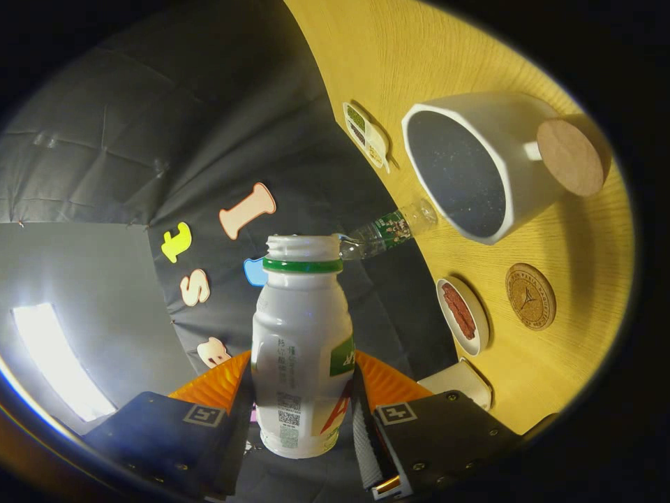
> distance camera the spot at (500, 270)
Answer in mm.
approx. 207 millimetres
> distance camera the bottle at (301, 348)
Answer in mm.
approx. 86 millimetres
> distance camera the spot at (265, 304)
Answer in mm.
approx. 94 millimetres
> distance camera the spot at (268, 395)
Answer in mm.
approx. 91 millimetres
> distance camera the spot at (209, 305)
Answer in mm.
approx. 964 millimetres
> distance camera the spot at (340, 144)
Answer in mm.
approx. 816 millimetres
